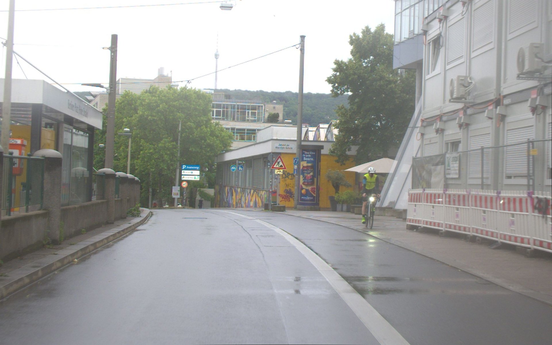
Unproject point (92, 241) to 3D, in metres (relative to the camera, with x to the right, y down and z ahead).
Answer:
(-3.32, 1.31, 18.01)

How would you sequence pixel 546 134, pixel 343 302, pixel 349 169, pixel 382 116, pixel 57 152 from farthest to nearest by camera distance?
pixel 382 116, pixel 349 169, pixel 546 134, pixel 57 152, pixel 343 302

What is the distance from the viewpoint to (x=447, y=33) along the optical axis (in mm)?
27235

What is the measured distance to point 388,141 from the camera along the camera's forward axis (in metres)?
61.3

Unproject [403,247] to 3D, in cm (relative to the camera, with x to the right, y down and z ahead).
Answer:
(253, 153, 1928)

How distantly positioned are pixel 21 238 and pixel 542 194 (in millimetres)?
8580

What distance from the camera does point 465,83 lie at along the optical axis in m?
21.6

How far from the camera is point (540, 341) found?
8.51 metres

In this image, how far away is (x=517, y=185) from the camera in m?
19.0

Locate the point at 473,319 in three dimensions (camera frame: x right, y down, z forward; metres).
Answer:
(2.00, 1.50, 9.89)

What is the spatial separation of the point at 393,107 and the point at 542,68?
147 feet

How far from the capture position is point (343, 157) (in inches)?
2464

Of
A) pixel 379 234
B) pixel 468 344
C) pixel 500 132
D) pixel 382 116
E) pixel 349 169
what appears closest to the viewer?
pixel 468 344

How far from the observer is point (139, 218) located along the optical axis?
94.9 feet

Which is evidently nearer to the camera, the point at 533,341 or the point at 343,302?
the point at 533,341

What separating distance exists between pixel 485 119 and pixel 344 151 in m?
40.5

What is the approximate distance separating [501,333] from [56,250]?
891cm

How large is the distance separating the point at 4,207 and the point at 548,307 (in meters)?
6.68

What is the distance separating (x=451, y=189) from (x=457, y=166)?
0.79 meters

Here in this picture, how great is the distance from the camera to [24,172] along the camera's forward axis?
14.5m

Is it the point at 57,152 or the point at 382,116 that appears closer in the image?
the point at 57,152

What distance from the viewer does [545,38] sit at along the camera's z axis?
57.8ft

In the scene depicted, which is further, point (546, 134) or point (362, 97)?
point (362, 97)
